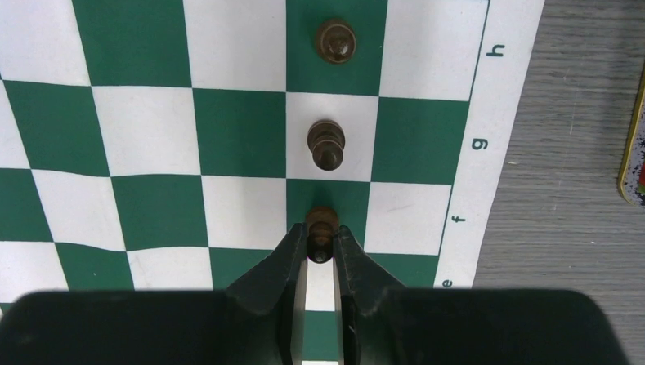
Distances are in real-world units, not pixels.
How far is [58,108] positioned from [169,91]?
0.151ft

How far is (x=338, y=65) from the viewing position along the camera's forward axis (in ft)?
0.45

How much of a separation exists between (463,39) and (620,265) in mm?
145

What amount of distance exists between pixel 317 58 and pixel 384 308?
11.5 cm

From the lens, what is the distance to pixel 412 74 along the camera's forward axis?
0.14m

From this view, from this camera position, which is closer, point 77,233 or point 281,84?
point 281,84

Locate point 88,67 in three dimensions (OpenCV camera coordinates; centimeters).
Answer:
(-8.9, -4.4, 13.6)

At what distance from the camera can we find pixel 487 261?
174 mm

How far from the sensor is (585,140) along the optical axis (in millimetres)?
151

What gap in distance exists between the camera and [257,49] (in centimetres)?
13.4

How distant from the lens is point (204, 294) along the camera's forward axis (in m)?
0.04

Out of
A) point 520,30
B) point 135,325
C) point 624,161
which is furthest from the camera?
point 624,161

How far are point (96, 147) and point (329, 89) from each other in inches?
3.95

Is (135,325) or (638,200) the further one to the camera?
(638,200)

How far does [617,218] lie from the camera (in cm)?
16.6

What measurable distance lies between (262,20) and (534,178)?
0.438ft

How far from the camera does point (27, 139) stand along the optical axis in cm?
14.7

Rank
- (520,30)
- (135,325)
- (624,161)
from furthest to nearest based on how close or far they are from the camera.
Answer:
(624,161), (520,30), (135,325)

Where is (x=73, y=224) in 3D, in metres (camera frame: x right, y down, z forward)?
(-0.115, 0.020, 0.162)

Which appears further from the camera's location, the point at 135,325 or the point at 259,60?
the point at 259,60

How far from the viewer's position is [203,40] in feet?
0.44

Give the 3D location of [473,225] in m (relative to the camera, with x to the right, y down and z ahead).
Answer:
(0.071, 0.020, 0.165)

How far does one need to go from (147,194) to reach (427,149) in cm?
12.4
